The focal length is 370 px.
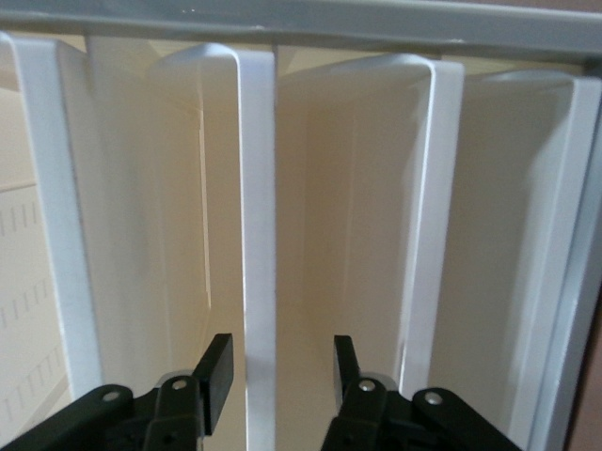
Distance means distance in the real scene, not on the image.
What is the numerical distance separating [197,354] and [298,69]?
26.2 cm

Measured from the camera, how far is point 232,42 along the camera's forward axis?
123mm

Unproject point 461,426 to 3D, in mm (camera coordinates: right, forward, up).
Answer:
(42, 96, -52)

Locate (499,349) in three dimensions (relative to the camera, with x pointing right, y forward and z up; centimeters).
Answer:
(10.6, 19.5, -6.5)

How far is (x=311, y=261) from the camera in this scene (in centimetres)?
40.8

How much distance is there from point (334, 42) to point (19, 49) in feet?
0.318

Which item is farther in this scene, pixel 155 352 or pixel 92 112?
pixel 155 352

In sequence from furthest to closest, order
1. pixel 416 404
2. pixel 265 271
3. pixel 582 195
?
pixel 582 195, pixel 265 271, pixel 416 404

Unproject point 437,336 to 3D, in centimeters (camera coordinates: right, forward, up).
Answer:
(8.6, 23.3, -6.9)

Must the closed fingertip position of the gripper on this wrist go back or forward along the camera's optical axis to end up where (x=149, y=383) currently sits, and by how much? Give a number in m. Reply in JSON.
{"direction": "forward", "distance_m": 0.026}

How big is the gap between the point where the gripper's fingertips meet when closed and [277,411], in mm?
22

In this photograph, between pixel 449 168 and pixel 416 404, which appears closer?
pixel 416 404

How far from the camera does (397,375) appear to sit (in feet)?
0.532

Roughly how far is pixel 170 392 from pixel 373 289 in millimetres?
118

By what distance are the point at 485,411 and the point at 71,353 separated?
208mm

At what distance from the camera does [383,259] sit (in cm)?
18.3

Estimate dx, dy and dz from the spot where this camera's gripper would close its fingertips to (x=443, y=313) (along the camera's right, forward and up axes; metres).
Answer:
(0.099, 0.068, 0.009)

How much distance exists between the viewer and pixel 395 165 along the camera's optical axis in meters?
0.169

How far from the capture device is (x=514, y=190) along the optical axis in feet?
0.593

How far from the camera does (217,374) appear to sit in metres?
0.135

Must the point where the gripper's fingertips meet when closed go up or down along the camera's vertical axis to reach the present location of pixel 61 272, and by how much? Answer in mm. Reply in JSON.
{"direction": "up", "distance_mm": 47}

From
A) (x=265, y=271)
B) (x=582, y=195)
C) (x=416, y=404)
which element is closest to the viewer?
(x=416, y=404)

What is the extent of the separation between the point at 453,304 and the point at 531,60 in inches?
5.60

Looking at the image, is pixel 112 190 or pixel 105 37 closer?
pixel 105 37

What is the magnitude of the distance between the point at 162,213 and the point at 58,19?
127 mm

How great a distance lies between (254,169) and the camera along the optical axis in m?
0.123

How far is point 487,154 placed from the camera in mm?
193
